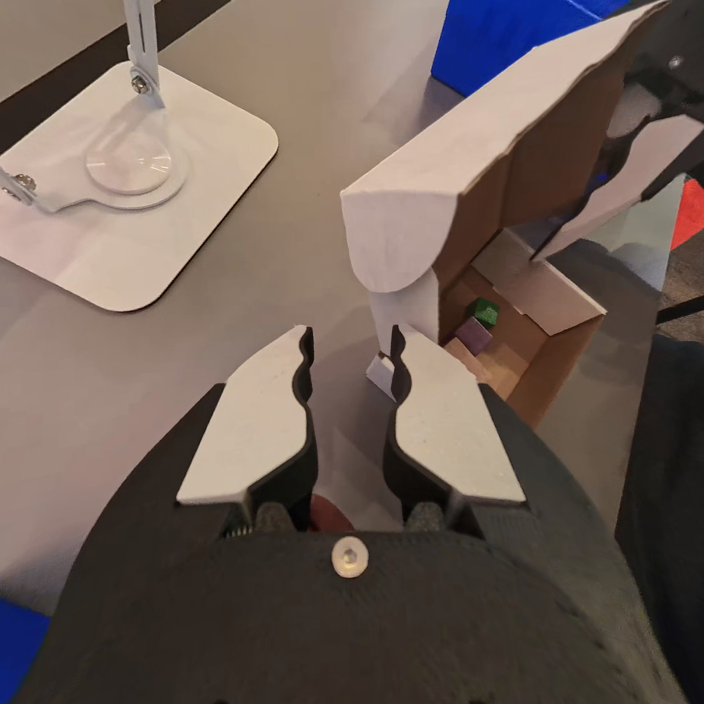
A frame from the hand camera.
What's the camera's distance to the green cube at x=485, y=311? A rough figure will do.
about 248 mm

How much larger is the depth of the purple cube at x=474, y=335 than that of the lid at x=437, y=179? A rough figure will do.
about 145 mm

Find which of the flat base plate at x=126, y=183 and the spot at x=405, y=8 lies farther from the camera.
the spot at x=405, y=8

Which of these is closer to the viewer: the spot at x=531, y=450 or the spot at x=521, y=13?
the spot at x=531, y=450

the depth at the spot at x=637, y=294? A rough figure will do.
about 310 mm

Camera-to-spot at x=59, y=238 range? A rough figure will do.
about 226 mm

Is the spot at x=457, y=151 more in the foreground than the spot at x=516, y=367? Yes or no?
yes

